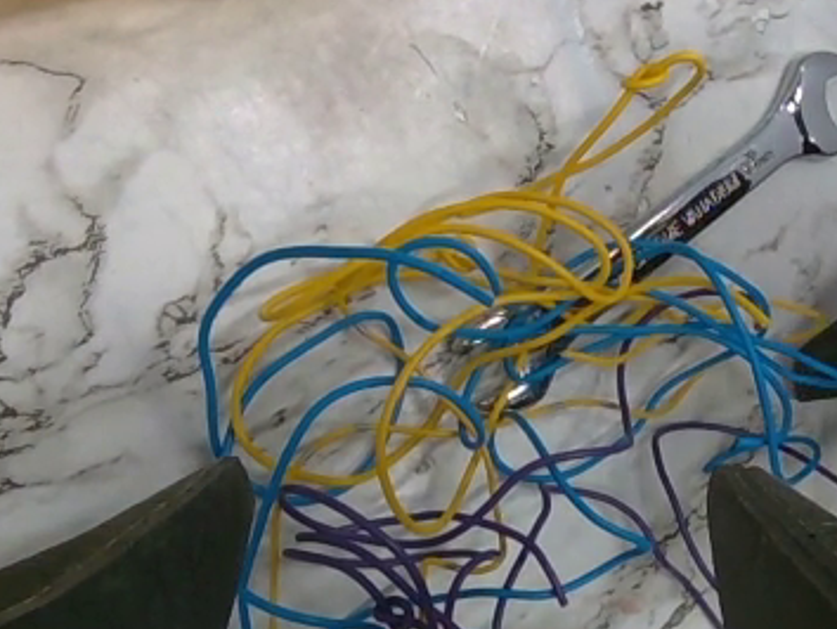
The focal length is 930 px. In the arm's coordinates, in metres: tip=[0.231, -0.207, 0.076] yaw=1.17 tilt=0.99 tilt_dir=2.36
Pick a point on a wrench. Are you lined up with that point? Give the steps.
Wrench: pixel (743, 173)
Going straight down, the gripper lands at: (361, 462)
Offset right in the picture ≈ 0.105 m
Offset up in the picture ≈ 0.073 m
Picture right, in the arm's axes = (cos(yaw), sin(yaw)) = (cos(1.17), sin(1.17)) = (0.390, 0.921)
Picture up, in the arm's axes = (-sin(yaw), cos(yaw)) = (-0.921, 0.390)
Move = offset right × picture right + offset up × picture up = 0.105 × (0.390, 0.921) + 0.073 × (-0.921, 0.390) = (-0.026, 0.125) m
New position = tip + move = (0.231, -0.207) + (-0.026, 0.125) = (0.205, -0.082) m
Length of the move = √((-0.026)² + 0.125²) = 0.128 m
Lined up (within 0.02 m)? 0.128 ≥ 0.02, so no
